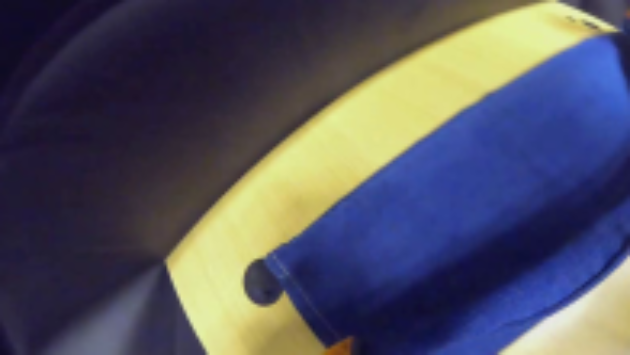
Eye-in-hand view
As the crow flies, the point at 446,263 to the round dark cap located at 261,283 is 17.1 centimetres.
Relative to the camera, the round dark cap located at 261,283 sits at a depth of 23.6 centimetres.
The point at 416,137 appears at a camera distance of 23.4 centimetres.
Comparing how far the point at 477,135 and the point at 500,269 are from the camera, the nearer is the point at 500,269.
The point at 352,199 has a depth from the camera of 23.0 centimetres.
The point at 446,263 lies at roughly 17.0 centimetres from the camera.
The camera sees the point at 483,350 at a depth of 12.9 centimetres.
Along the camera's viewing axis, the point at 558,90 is 18.3 centimetres out.
